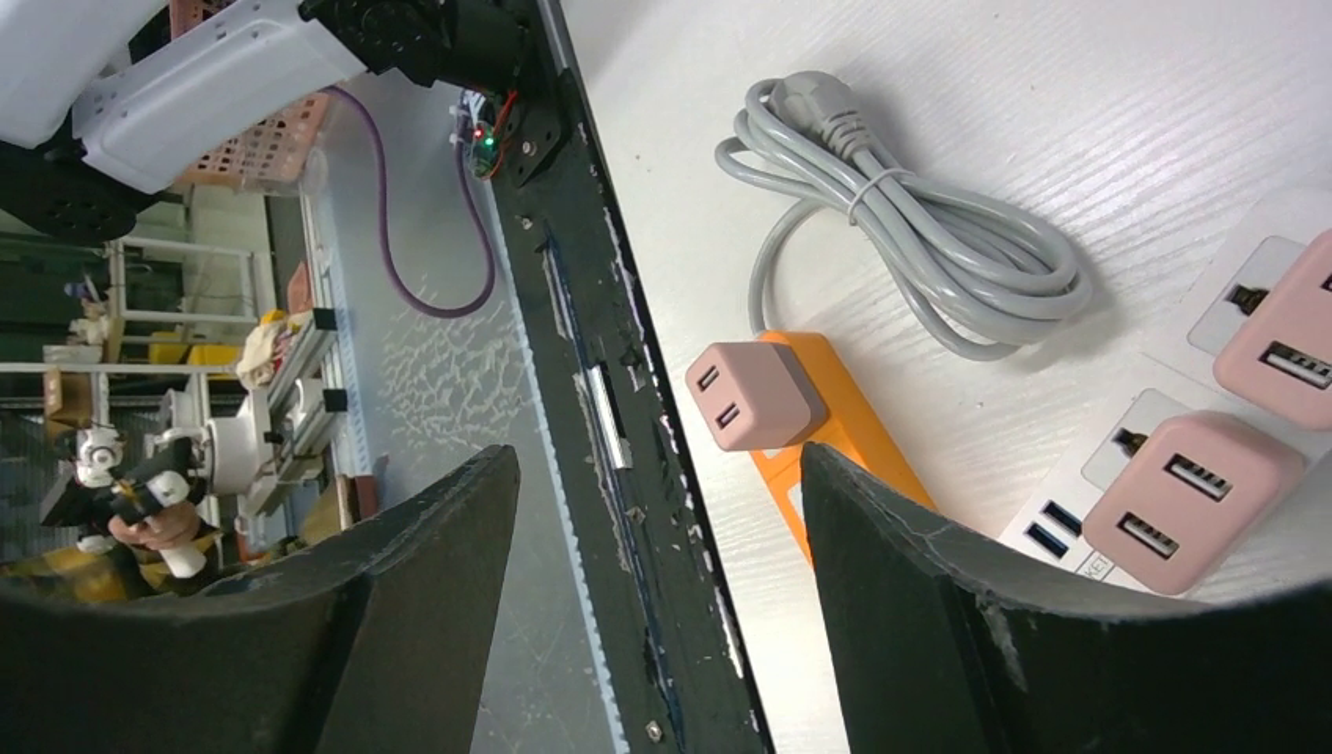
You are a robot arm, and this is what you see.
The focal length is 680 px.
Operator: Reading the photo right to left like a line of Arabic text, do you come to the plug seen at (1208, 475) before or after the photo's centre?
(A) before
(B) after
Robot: (A)
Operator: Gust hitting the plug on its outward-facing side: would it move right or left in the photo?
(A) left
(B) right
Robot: (A)
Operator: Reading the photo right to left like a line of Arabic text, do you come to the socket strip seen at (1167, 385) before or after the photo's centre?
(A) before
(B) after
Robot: (A)
